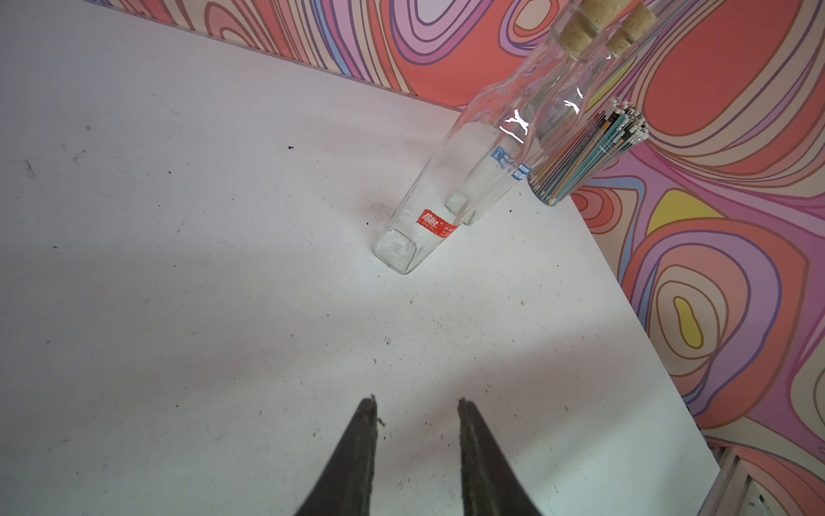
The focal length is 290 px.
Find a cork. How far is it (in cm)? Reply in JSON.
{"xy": [640, 20], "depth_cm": 24.5}
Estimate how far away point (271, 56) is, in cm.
39.8
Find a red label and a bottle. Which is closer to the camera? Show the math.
Red label: pixel (431, 221), depth ≈ 26.3 cm
Bottle: pixel (479, 155), depth ≈ 21.1 cm
Depths: 21.1 < 26.3
Answer: bottle
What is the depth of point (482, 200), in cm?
23.8
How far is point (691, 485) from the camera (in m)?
0.42
